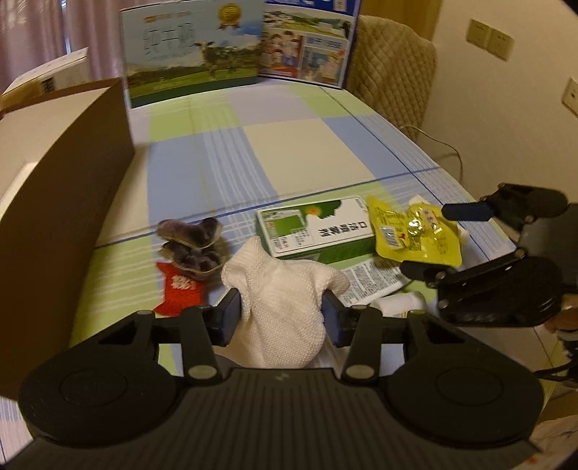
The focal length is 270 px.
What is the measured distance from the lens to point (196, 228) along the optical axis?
0.670 feet

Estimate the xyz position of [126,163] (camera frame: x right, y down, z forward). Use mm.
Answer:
(-198, -83, 293)

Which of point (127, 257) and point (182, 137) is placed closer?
point (127, 257)

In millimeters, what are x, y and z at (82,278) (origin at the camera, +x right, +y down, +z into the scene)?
(-184, 45, 195)

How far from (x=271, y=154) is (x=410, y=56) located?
0.66 metres

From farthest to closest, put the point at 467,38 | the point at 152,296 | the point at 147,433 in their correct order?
the point at 467,38, the point at 152,296, the point at 147,433

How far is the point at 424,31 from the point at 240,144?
0.81m

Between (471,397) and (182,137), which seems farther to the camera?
(182,137)

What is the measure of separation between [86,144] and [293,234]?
0.21 m

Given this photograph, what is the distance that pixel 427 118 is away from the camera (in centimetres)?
82.1

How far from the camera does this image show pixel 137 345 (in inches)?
2.62

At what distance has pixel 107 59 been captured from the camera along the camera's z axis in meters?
0.90

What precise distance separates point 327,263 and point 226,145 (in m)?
0.22

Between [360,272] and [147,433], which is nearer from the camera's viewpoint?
[147,433]

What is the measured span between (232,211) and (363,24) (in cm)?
60.6

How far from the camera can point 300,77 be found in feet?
1.75

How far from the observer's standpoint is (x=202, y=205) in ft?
0.91

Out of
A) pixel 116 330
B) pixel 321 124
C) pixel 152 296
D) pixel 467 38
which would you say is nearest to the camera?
pixel 116 330

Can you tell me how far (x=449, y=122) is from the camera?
0.74 m

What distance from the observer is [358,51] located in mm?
565

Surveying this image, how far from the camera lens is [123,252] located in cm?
22.6

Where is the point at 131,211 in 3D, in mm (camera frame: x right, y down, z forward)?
(-163, -20, 259)

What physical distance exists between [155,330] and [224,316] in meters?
0.03
